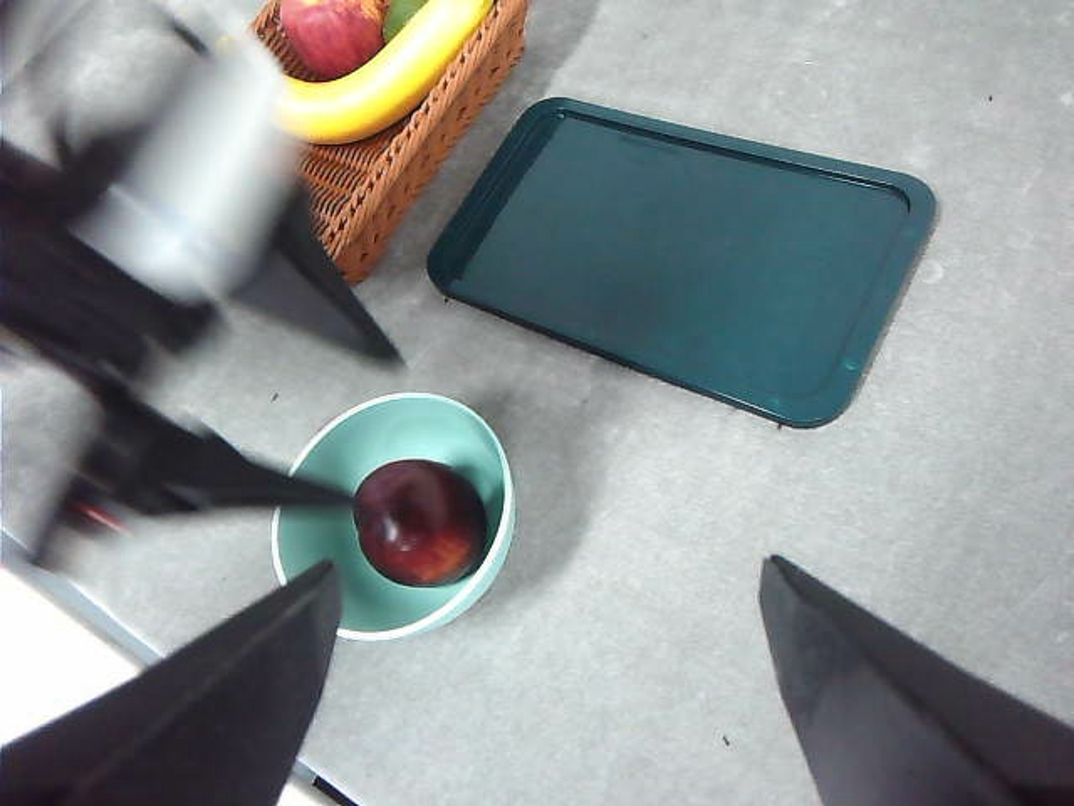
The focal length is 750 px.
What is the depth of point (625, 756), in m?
0.336
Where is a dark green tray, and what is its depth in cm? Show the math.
Pixel: (690, 252)
Edge pixels: (488, 167), (892, 317)
Size in the image = √((892 - 488)² + (317 - 167)²) = 431 px
Real size ≈ 27.0 cm
Distance = focal length × real size / size in the image = 750 × 27.0 / 431 = 47.0 cm
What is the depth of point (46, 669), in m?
0.425
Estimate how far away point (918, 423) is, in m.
0.367
